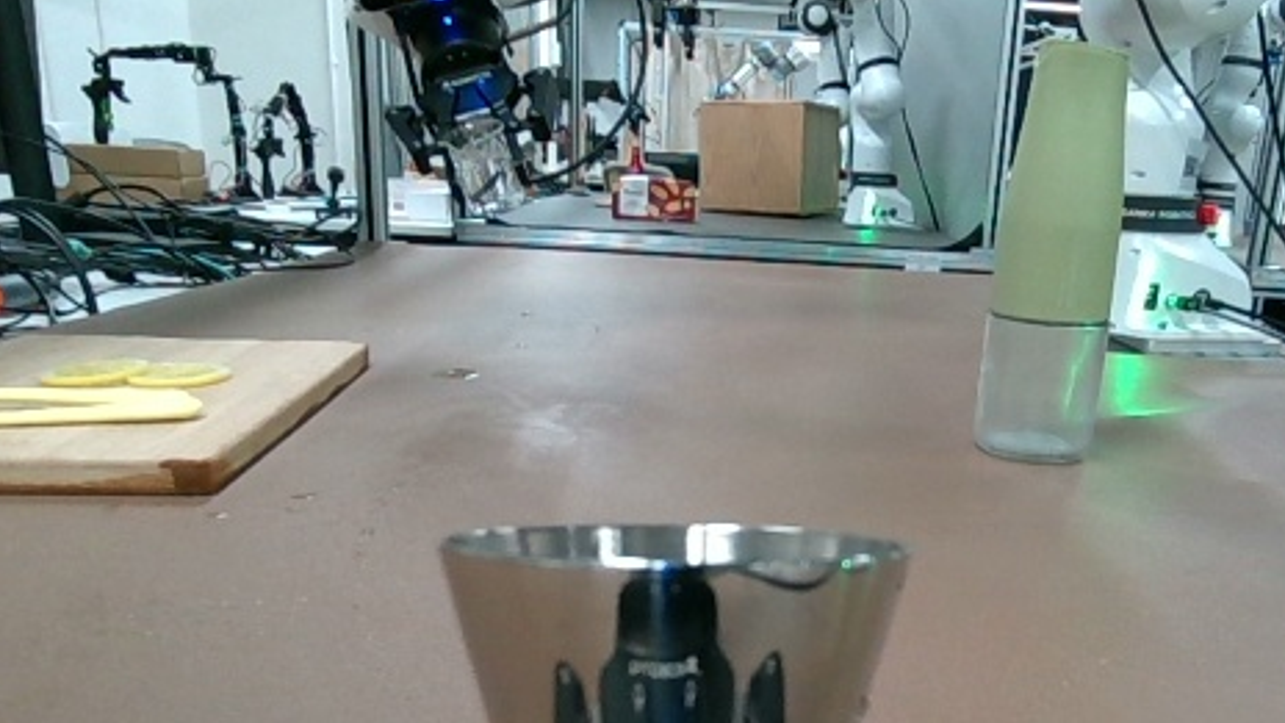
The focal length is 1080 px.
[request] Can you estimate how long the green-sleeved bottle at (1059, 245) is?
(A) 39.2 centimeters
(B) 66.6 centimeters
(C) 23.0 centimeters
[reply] (C)
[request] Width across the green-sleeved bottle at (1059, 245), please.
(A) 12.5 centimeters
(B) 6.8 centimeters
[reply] (B)
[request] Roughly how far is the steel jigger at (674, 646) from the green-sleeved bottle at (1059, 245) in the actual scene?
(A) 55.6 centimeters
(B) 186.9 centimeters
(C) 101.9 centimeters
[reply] (A)
